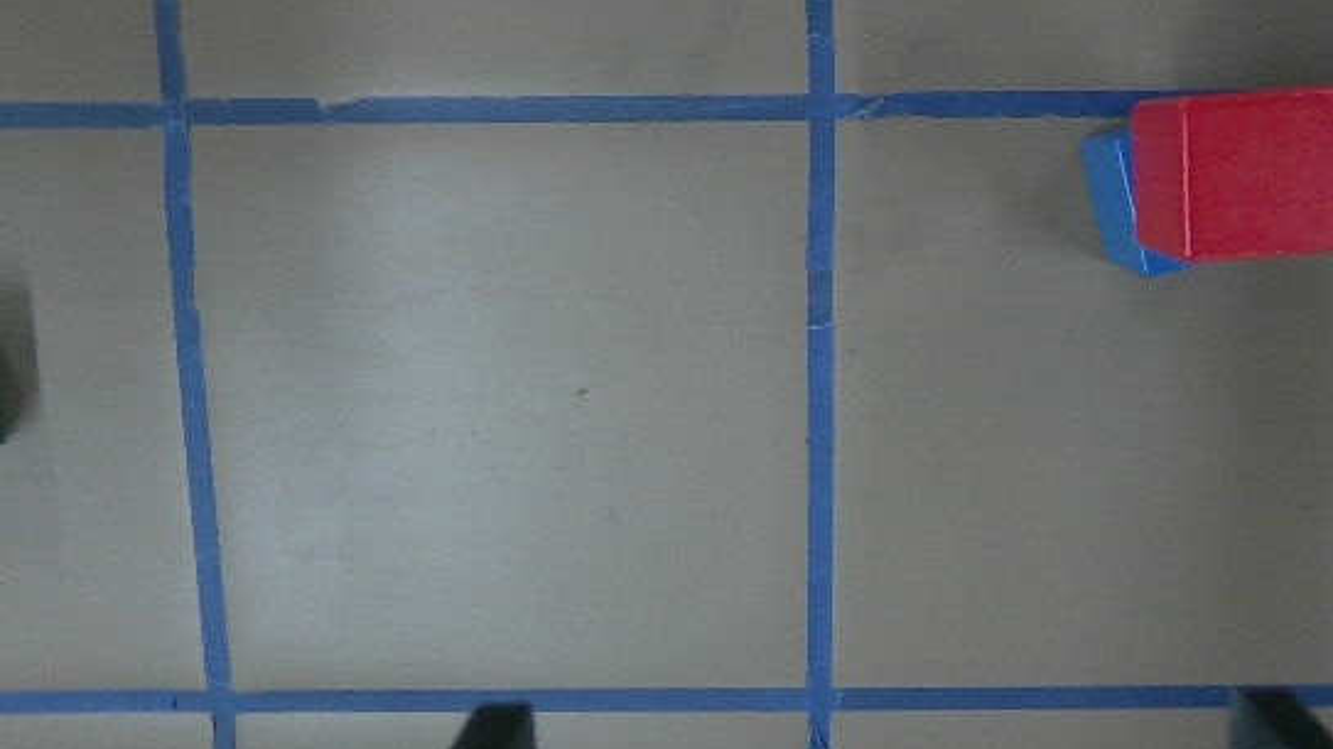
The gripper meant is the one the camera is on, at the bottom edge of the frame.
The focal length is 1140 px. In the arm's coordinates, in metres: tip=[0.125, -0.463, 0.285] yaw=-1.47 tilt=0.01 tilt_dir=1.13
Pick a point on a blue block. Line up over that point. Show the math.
Blue block: at (1105, 151)
Where the gripper would land: (831, 393)
Error right in the image ≈ 0.097 m
Error up in the image ≈ 0.092 m
Image right, in the arm's axes = (cos(yaw), sin(yaw)) = (cos(-1.47), sin(-1.47)) = (0.101, -0.995)
Image up, in the arm's axes = (-sin(yaw), cos(yaw)) = (0.995, 0.101)
Move = error right * image right + error up * image up = 0.097 * (0.101, -0.995) + 0.092 * (0.995, 0.101) = (0.101, -0.087) m
Target = tip + move = (0.125, -0.463) + (0.101, -0.087) = (0.226, -0.550) m
Distance to move = sqrt(0.101^2 + (-0.087)^2) = 0.133 m
Lined up before moving (within 0.02 m)? 0.133 >= 0.02, so no
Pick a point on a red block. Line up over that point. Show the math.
Red block: at (1240, 168)
Where the gripper would land: (831, 393)
Error right in the image ≈ 0.122 m
Error up in the image ≈ 0.083 m
Image right, in the arm's axes = (cos(yaw), sin(yaw)) = (cos(-1.47), sin(-1.47)) = (0.101, -0.995)
Image up, in the arm's axes = (-sin(yaw), cos(yaw)) = (0.995, 0.101)
Move = error right * image right + error up * image up = 0.122 * (0.101, -0.995) + 0.083 * (0.995, 0.101) = (0.095, -0.113) m
Target = tip + move = (0.125, -0.463) + (0.095, -0.113) = (0.220, -0.576) m
Distance to move = sqrt(0.095^2 + (-0.113)^2) = 0.148 m
Lined up before moving (within 0.02 m)? 0.148 >= 0.02, so no
